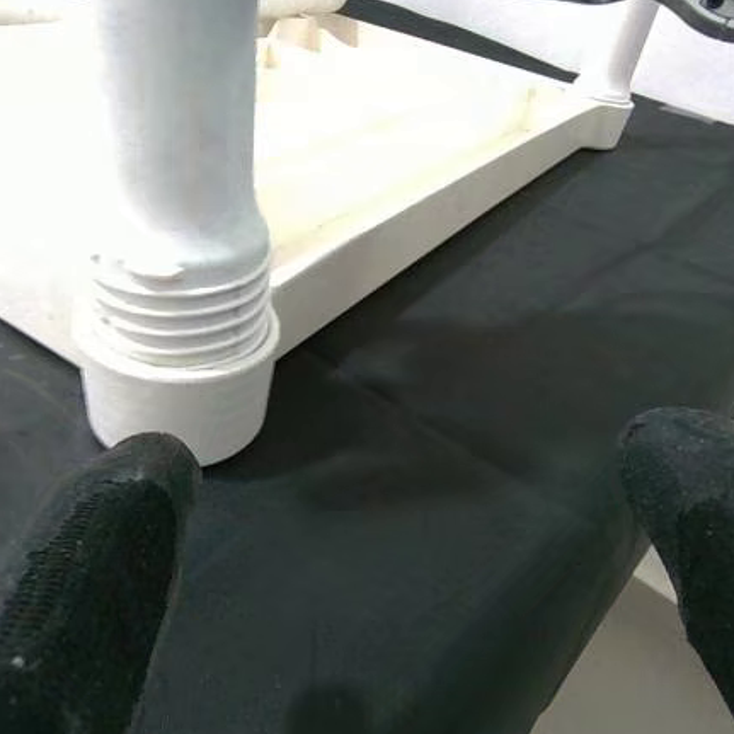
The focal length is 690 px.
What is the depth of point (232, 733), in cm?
15.8
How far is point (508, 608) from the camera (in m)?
0.207
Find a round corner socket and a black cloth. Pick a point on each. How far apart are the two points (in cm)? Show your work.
Round corner socket: pixel (213, 407), depth ≈ 19.9 cm
Black cloth: pixel (409, 557), depth ≈ 21.1 cm
Difference across the image ≈ 7.4 cm
Depth difference = 21.1 - 19.9 = 1.2 cm
Distance = √(difference across the image² + depth difference²) = √(7.4² + 1.2²) = 7.5 cm
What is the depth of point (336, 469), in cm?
23.1
